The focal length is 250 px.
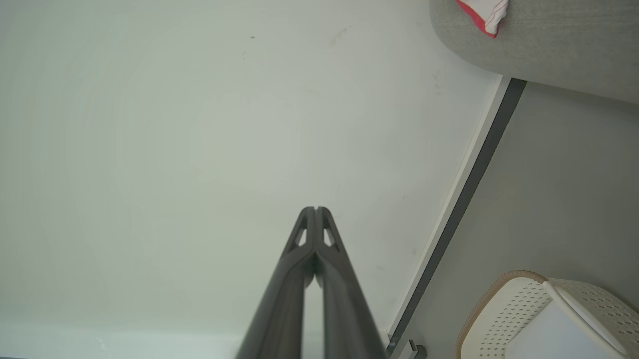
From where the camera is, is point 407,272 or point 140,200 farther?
point 407,272

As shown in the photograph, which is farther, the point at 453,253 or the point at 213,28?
the point at 453,253

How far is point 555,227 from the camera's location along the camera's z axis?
1.489ft

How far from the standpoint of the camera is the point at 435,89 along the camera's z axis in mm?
531

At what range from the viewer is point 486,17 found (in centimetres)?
21.7

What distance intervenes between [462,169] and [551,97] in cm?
23.2

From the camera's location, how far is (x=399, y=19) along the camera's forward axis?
0.46 meters

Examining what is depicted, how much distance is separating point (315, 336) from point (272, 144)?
810 mm

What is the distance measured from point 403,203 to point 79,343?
138.6 centimetres

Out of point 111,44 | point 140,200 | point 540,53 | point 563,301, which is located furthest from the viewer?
point 140,200

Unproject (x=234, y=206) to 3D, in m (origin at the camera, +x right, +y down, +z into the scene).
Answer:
(-0.227, 0.021, 0.655)

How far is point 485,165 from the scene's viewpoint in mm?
633

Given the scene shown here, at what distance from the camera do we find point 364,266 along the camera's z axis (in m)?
0.81

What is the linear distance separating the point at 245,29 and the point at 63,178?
0.58 m

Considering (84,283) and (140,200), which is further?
(84,283)

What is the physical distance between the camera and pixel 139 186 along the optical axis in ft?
1.98

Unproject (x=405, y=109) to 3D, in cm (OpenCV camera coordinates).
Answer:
(19.6, -20.3, 55.0)

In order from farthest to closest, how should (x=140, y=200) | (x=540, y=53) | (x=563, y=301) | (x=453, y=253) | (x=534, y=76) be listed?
(x=453, y=253) → (x=140, y=200) → (x=563, y=301) → (x=534, y=76) → (x=540, y=53)

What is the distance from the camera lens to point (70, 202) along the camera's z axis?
609 mm

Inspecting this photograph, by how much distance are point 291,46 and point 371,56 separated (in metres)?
0.16

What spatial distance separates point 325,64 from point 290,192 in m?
0.31

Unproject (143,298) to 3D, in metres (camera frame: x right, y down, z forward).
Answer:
(-0.608, 0.348, 0.822)

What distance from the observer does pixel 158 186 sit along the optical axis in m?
0.61
